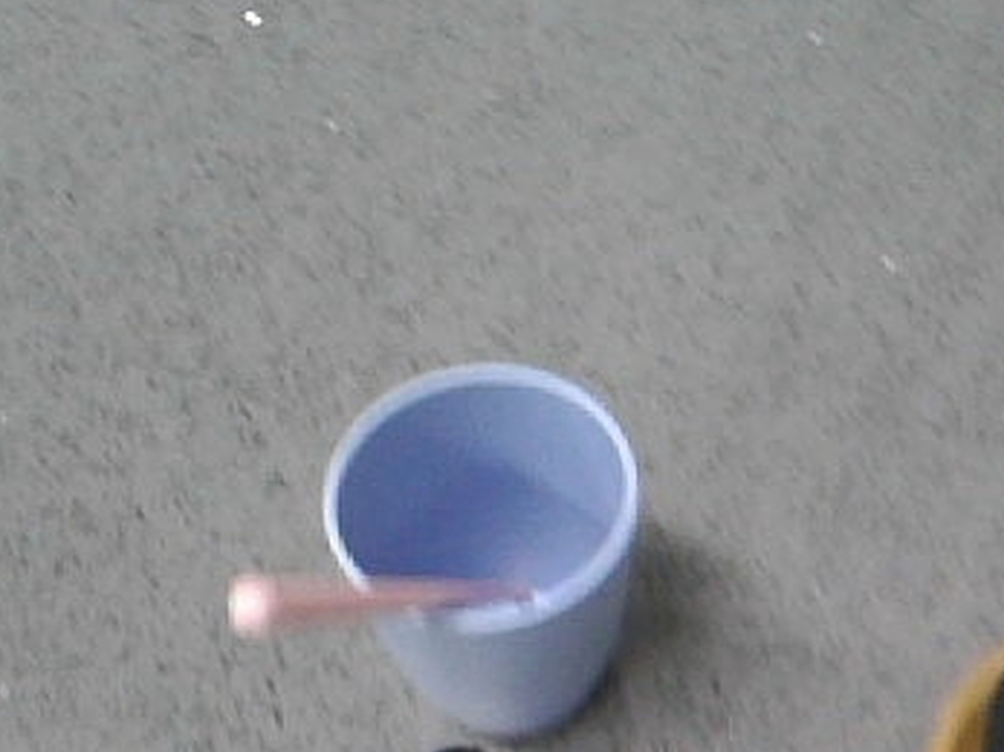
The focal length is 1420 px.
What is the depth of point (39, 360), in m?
0.507
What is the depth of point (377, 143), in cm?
57.5
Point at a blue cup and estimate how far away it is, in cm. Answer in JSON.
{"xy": [481, 470], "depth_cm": 40.7}
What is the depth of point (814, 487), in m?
0.494
